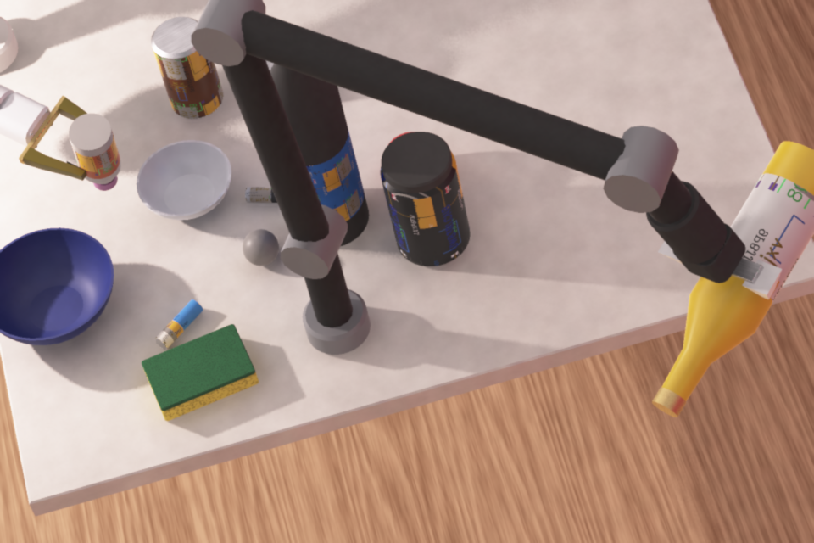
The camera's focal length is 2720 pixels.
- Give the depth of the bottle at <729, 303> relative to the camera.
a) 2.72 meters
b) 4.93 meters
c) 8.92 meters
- a) 2.72 meters
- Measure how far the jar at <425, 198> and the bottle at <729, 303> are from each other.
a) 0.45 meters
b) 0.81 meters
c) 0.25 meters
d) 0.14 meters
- a) 0.45 meters
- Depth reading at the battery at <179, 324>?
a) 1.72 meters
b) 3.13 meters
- b) 3.13 meters
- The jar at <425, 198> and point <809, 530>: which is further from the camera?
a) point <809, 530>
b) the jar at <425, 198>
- a) point <809, 530>
